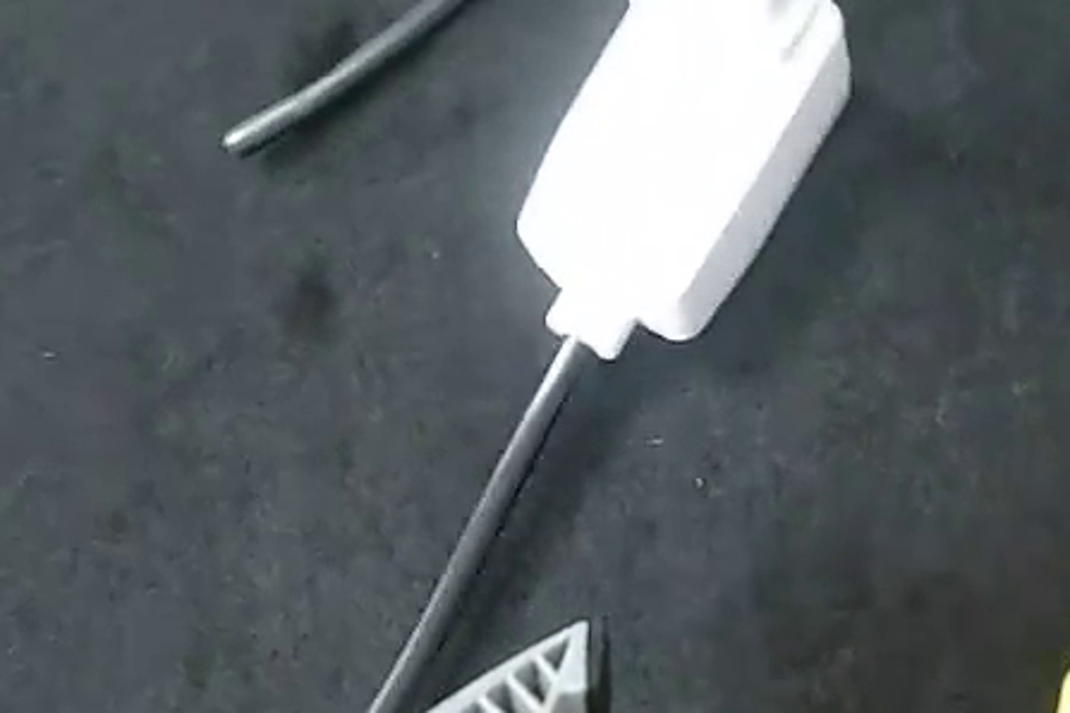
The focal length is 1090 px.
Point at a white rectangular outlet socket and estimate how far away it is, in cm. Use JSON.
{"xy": [690, 125], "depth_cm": 14.6}
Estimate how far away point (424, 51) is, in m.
0.188
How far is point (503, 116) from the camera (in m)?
0.181
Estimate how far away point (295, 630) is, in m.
0.172
